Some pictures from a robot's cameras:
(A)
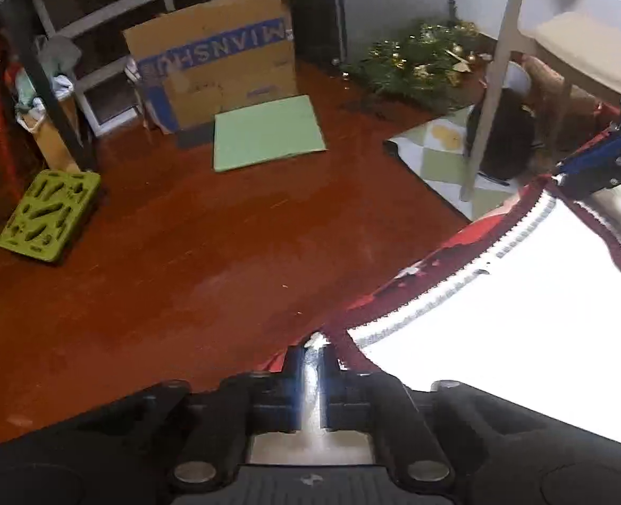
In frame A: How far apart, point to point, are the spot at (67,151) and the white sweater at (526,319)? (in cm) 130.6
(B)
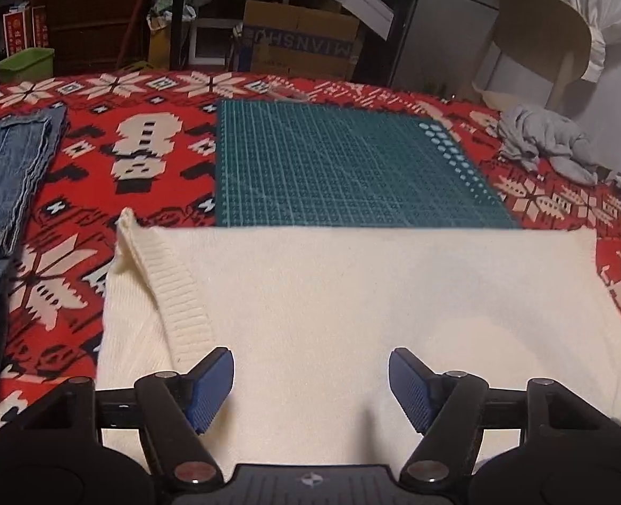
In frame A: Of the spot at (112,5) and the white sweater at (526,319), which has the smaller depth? white sweater at (526,319)
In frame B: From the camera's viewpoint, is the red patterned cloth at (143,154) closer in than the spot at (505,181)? yes
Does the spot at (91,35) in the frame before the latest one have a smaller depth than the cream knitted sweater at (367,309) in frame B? no
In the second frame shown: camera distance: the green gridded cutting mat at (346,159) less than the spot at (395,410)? no
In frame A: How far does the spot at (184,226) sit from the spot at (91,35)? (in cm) 83.4
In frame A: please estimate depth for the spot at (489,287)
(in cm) 17.8
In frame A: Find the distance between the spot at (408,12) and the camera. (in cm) 126.4
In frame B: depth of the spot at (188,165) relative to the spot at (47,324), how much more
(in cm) 14.1
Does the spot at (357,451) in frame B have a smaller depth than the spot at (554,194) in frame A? yes
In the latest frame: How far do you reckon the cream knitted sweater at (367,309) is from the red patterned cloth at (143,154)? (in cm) 25.0
